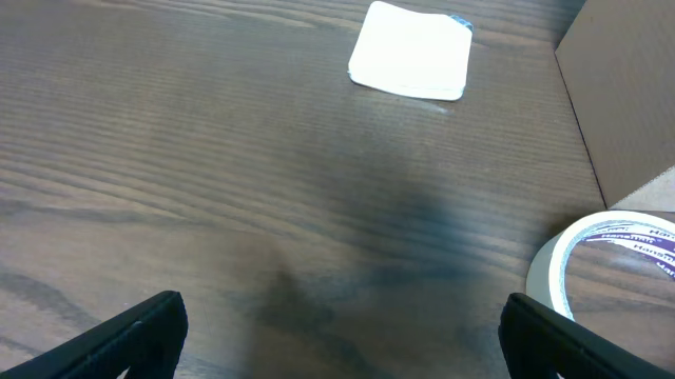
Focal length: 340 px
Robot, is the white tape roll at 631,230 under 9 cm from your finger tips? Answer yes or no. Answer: no
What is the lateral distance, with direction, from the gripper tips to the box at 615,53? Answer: I'd say 157 mm right.
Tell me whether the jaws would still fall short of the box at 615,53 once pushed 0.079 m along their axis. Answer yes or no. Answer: yes
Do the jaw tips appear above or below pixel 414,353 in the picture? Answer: The jaw tips appear above pixel 414,353 in the picture.
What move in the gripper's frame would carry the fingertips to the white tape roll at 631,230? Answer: Shift 147 mm right, 21 mm down and 74 mm forward.
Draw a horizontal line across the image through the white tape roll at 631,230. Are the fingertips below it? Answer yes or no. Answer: Yes.
